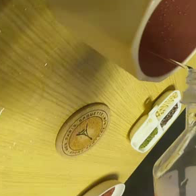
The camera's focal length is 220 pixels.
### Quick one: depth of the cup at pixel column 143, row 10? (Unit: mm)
68 mm

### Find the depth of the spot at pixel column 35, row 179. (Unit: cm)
24.3 cm

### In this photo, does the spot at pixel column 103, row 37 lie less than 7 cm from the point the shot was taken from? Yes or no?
No

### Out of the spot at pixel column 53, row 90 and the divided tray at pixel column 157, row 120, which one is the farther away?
The divided tray at pixel column 157, row 120

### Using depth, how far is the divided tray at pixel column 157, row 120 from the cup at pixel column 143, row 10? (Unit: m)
0.337 m

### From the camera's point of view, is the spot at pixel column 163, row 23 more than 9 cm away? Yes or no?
Yes

